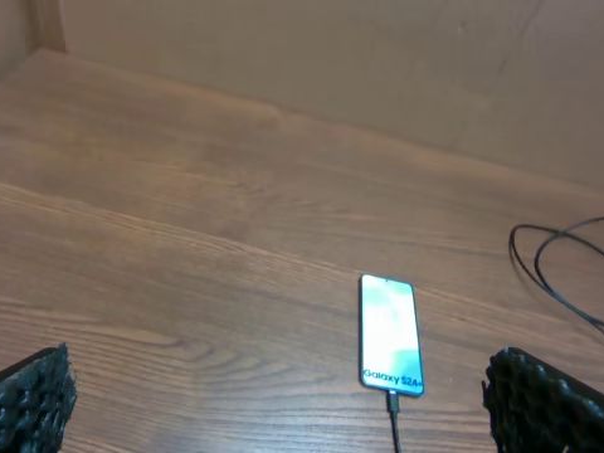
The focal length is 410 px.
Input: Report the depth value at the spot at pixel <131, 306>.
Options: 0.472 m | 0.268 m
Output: 0.472 m
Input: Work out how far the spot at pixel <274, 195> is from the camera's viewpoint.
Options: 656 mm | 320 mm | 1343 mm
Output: 656 mm
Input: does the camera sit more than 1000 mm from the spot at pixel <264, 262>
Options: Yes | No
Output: No
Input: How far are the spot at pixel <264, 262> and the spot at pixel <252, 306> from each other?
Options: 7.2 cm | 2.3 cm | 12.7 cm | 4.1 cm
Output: 7.2 cm
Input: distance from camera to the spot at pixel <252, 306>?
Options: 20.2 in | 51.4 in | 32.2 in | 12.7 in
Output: 20.2 in
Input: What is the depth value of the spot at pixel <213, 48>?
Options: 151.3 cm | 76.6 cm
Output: 76.6 cm
